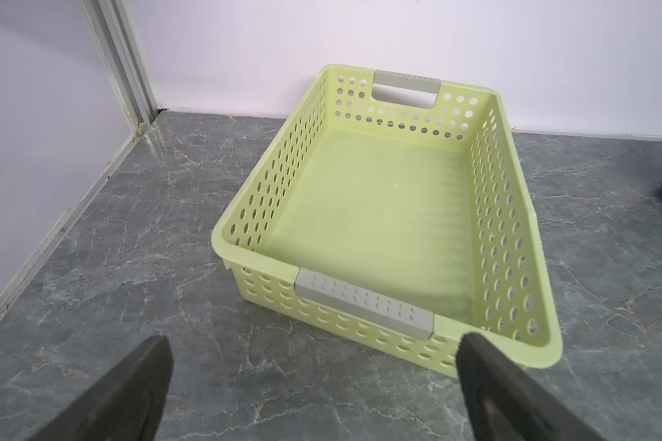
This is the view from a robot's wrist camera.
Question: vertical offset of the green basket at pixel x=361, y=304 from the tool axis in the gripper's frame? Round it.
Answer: down: 5 cm

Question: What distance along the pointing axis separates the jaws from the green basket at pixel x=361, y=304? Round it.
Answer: approximately 6 cm

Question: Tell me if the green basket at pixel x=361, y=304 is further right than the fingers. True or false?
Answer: true

